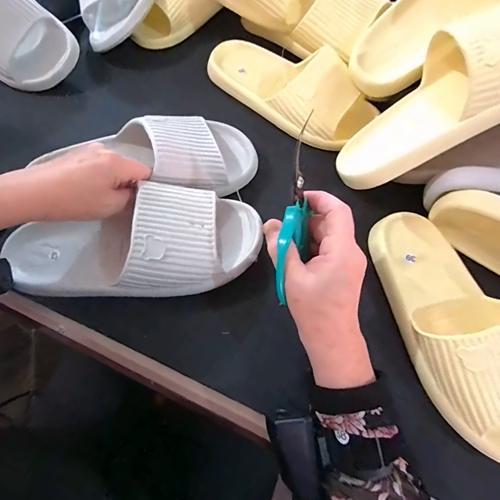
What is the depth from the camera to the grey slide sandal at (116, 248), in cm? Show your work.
Opposite edges: (6, 240), (261, 238)
Physical size across the line of sight ≈ 25.9 cm
Size in the image = √((261 - 6)² + (240 - 238)²) = 255 px
Focal length ≈ 310 px
Depth = focal length · physical size / size in the image = 310 · 25.9 / 255 = 31.5 cm
